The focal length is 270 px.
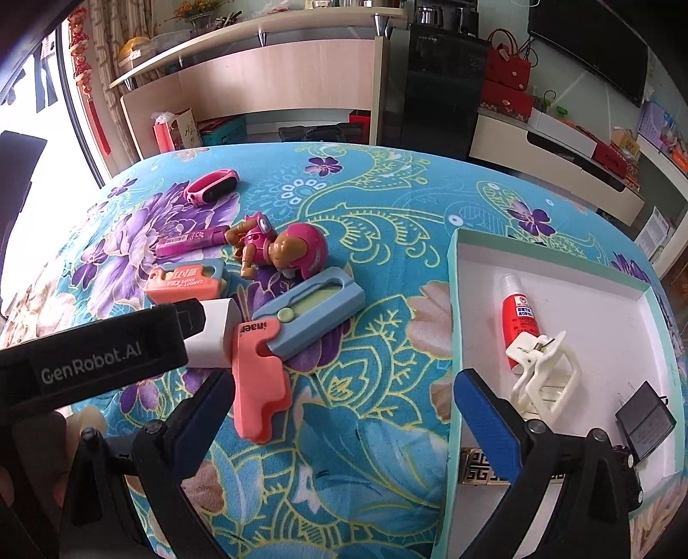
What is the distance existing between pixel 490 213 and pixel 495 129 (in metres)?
1.059

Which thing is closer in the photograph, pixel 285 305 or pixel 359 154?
pixel 285 305

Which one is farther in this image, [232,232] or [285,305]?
[232,232]

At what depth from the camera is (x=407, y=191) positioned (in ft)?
0.823

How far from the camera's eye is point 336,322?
0.534 feet

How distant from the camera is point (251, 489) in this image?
0.354 ft

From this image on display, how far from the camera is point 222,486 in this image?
0.352 ft

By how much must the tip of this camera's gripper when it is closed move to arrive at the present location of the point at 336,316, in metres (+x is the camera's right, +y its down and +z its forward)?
(-0.005, -0.024, 0.033)

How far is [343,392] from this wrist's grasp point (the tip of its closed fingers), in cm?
2.5

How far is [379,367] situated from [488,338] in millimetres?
79

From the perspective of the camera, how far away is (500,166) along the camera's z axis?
1106 millimetres

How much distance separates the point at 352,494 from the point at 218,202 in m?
0.293

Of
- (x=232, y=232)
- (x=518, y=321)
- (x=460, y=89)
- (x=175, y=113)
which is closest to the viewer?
(x=518, y=321)

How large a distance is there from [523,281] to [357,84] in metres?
1.294

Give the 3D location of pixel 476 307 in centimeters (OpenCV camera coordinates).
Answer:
(9.7, 0.8, 17.4)

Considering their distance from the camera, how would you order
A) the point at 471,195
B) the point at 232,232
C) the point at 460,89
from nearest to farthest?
the point at 232,232 → the point at 471,195 → the point at 460,89

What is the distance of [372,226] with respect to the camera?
0.224m

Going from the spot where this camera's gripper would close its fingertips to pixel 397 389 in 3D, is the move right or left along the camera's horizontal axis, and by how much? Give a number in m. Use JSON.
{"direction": "right", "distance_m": 0.031}

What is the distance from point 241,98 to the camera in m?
1.091

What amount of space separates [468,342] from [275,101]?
1.505 metres

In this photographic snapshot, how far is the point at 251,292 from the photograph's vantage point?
18.8 centimetres

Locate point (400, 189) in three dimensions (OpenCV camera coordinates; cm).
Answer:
(6.0, -11.0, 25.3)

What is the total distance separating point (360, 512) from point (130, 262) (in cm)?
29.1

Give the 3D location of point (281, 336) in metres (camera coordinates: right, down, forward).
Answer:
(-0.036, 0.023, 0.150)

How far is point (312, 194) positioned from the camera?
0.249m

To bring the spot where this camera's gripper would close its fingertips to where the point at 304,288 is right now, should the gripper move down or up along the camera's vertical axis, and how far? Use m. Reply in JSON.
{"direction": "up", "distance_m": 0.041}

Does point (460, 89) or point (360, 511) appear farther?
point (460, 89)
